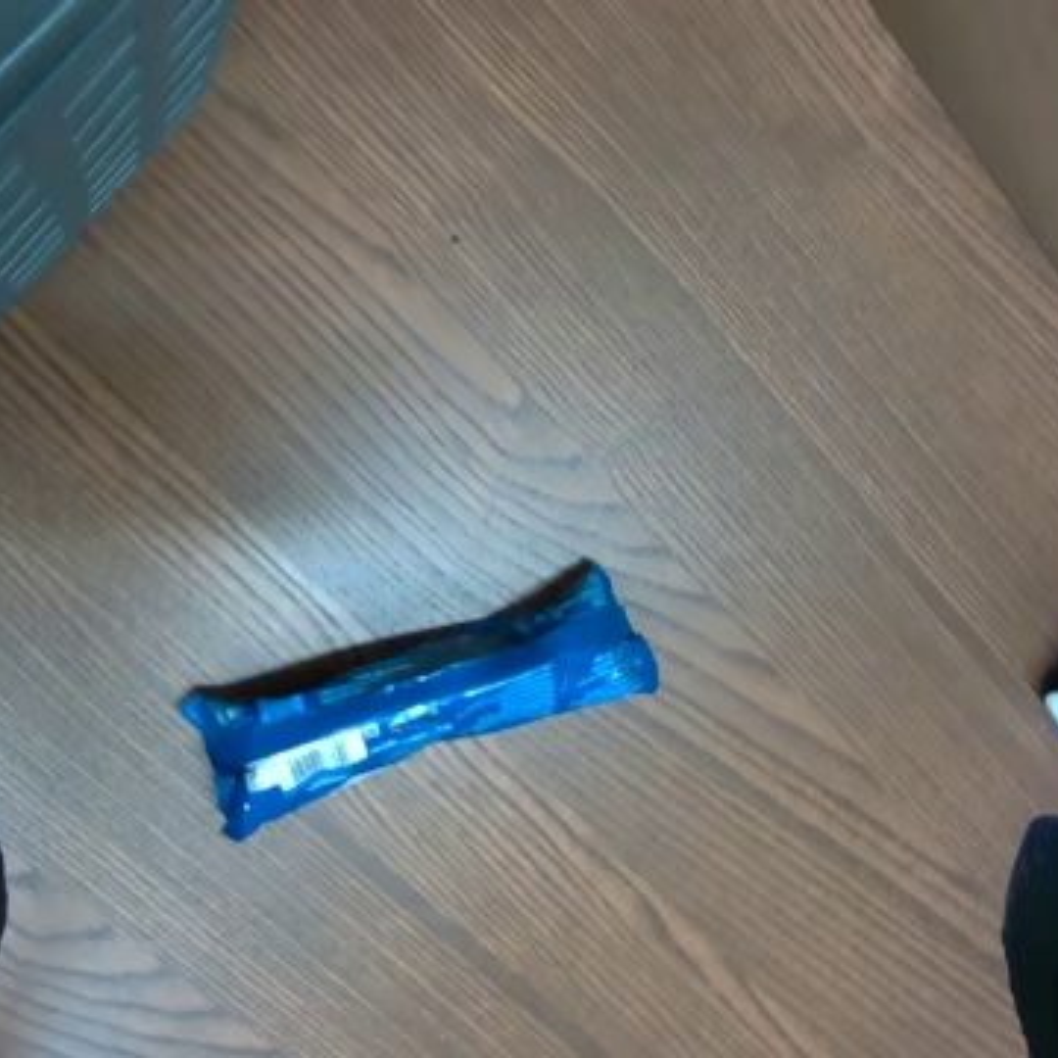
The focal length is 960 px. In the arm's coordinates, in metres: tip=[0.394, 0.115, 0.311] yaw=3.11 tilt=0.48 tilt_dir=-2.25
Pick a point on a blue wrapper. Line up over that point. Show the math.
Blue wrapper: pixel (551, 659)
Going straight down, the gripper lands at: (263, 549)
Error right in the picture ≈ 0.115 m
Error up in the picture ≈ -0.044 m
Picture right, in the arm's axes = (cos(yaw), sin(yaw)) = (cos(3.11), sin(3.11)) = (-1.000, 0.032)
Picture up, in the arm's axes = (-sin(yaw), cos(yaw)) = (-0.032, -1.000)
Move = error right · picture right + error up · picture up = 0.115 · (-1.000, 0.032) + (-0.044) · (-0.032, -1.000) = (-0.114, 0.048) m
Goal = tip + move = (0.394, 0.115) + (-0.114, 0.048) = (0.280, 0.163) m
Distance to move = √((-0.114)² + 0.048²) = 0.124 m
Lined up to begin with (within 0.02 m)? 0.124 ≥ 0.02, so no
